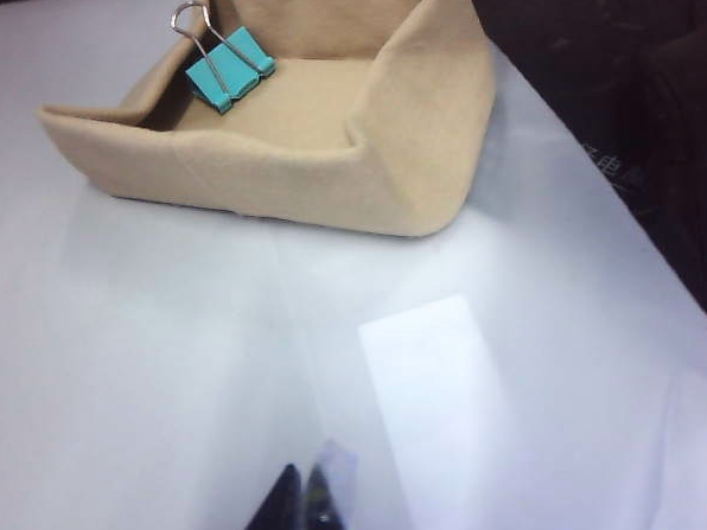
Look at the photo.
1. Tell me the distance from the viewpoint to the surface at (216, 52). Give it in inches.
8.6 inches
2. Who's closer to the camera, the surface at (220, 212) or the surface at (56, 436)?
The surface at (56, 436)
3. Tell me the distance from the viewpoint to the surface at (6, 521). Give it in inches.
6.1 inches
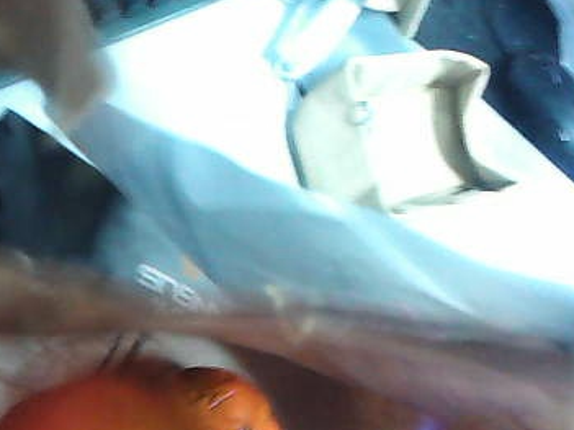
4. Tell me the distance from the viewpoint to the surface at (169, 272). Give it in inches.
16.2 inches
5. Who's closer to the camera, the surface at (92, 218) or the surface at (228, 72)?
The surface at (92, 218)
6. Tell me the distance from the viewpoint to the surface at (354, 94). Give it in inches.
19.3 inches
